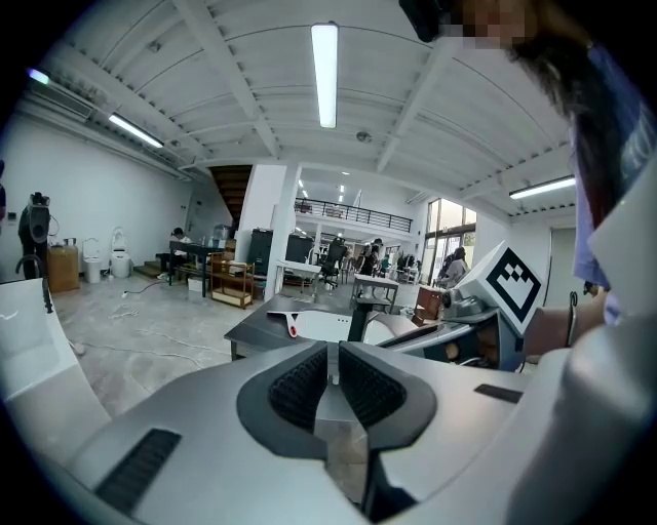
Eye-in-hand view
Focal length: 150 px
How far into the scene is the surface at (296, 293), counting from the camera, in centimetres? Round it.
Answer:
Approx. 276 centimetres
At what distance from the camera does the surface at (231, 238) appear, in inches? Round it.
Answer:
Approx. 149 inches
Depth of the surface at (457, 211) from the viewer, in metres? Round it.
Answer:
Approx. 4.74 metres
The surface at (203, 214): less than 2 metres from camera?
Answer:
No
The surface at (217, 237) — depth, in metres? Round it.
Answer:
Approx. 3.60 metres
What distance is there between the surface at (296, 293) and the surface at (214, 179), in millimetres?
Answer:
Approx. 3726 millimetres
